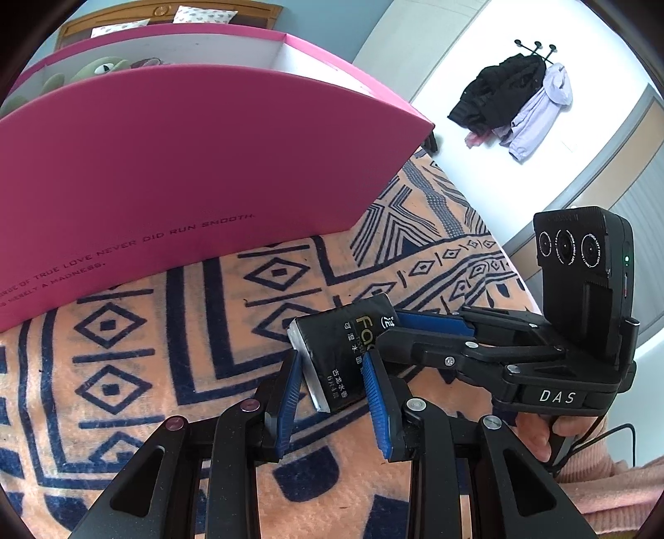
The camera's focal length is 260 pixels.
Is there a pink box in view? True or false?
true
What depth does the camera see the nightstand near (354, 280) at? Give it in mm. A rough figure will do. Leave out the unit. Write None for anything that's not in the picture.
None
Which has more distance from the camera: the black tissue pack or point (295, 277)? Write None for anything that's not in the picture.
point (295, 277)
